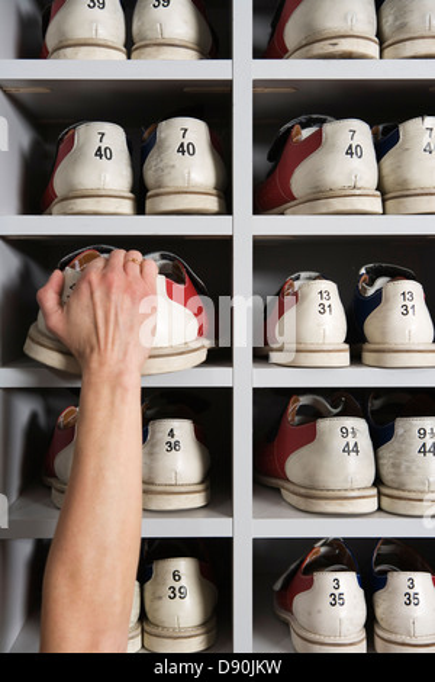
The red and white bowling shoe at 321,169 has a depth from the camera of 83.5 cm.
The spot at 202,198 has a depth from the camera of 82.8 cm.
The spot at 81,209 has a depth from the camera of 82.7 cm.
